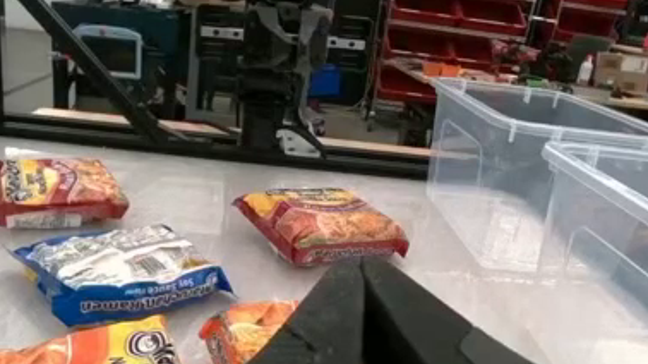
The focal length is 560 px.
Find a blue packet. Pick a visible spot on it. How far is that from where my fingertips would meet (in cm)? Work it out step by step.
Where the fingertips would meet: pixel (354, 278), depth ~ 10.9 cm
Blue packet: pixel (124, 273), depth ~ 38.5 cm
Ahead = object depth - fingertip depth = 38.5 - 10.9 = 27.6 cm
Right of the fingertips ~ -13.3 cm
Down from the fingertips ~ 4.4 cm
Total distance = sqrt(ahead**2 + right**2 + down**2) = sqrt(27.6**2 + (-13.3)**2 + 4.4**2) = 31.0 cm
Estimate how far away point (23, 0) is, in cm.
66.4
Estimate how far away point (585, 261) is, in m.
0.359
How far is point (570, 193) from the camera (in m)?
0.366
